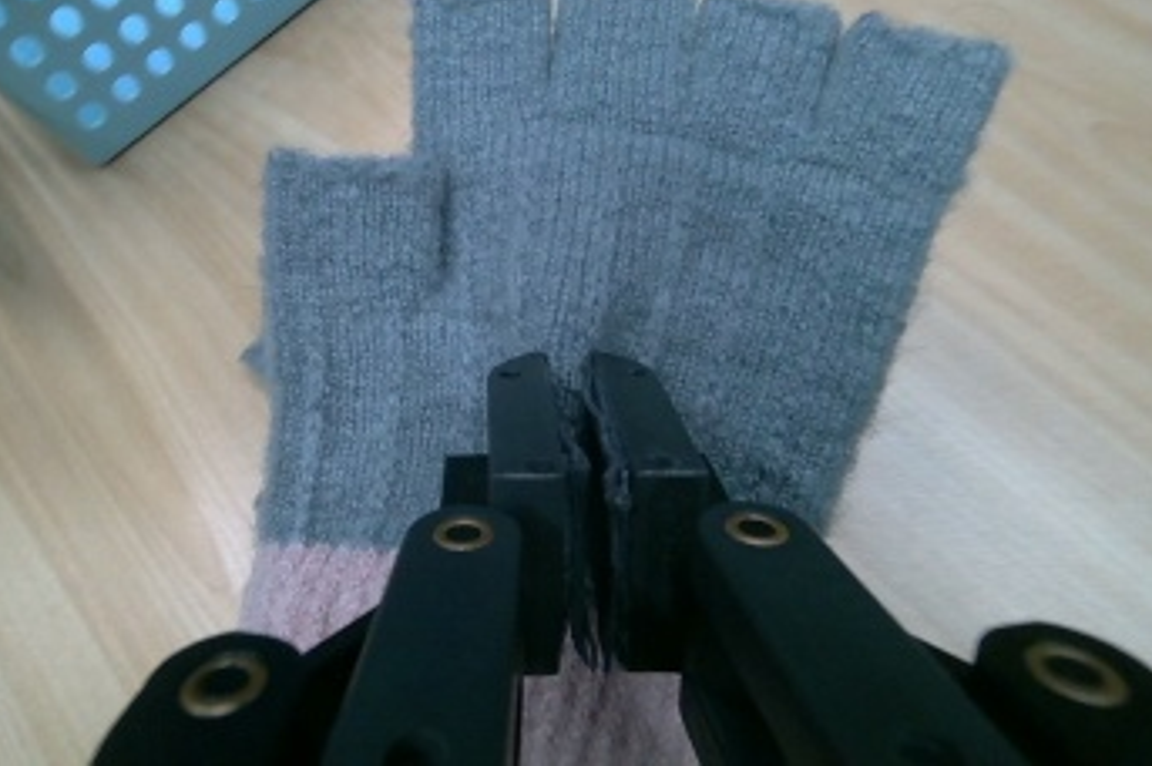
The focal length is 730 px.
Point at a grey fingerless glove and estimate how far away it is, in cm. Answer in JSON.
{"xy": [670, 213], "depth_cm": 12.6}
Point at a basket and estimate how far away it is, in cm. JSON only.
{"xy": [115, 28], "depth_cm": 23.7}
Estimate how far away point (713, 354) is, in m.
0.124
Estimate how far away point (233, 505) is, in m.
0.222
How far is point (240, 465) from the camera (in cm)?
22.6
